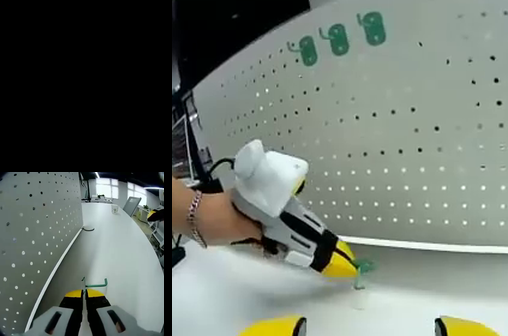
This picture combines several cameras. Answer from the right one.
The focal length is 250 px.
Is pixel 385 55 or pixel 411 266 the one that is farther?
pixel 411 266

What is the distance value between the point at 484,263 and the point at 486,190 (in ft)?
0.335

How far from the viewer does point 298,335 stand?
0.081 meters

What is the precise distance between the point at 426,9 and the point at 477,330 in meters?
0.301

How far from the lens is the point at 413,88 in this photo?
0.929 ft

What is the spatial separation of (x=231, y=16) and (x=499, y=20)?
3.783 meters

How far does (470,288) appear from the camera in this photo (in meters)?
0.251

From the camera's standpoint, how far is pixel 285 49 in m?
0.356

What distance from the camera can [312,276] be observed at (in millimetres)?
359

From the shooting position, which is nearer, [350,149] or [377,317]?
[377,317]

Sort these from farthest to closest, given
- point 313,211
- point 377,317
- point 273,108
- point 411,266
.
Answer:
point 313,211 → point 273,108 → point 411,266 → point 377,317

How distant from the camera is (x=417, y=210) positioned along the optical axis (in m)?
0.339

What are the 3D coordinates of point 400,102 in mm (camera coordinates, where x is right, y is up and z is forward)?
(72, 81, 298)

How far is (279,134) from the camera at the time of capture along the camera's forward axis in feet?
1.396

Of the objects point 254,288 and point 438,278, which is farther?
point 254,288

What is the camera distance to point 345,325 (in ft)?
0.831

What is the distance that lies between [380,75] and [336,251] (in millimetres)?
228

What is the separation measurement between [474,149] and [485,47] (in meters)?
0.122

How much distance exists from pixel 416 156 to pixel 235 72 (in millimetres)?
362

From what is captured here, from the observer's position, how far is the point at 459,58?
0.242 m

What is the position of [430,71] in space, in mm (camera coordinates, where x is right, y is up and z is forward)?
(101, 114, 265)

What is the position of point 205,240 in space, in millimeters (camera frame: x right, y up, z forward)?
(-165, -81, 266)

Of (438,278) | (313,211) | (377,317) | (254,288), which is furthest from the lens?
(313,211)
